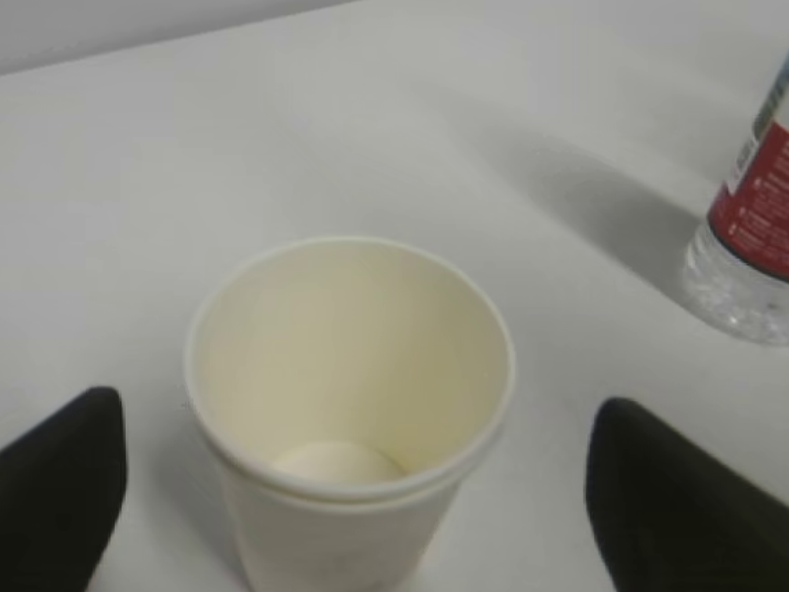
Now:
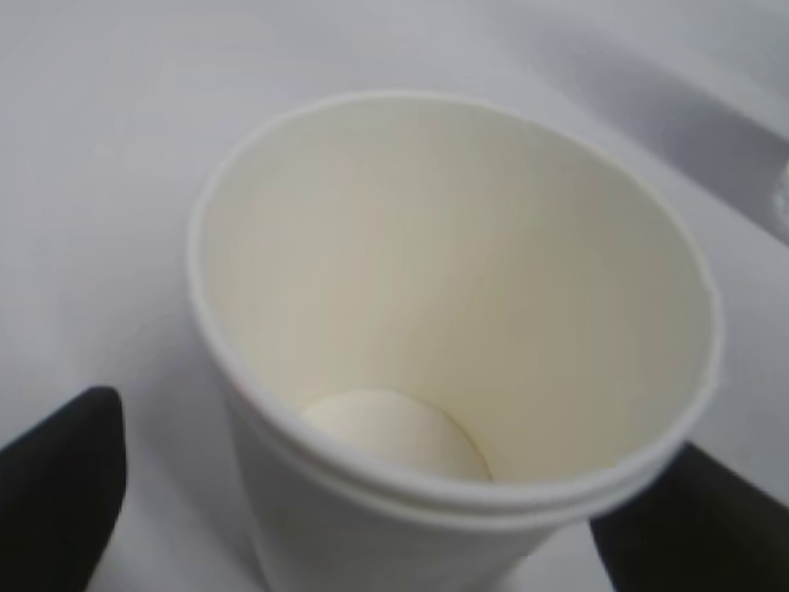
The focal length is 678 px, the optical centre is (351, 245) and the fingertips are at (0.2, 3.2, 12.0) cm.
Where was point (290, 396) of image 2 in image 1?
[262, 444]
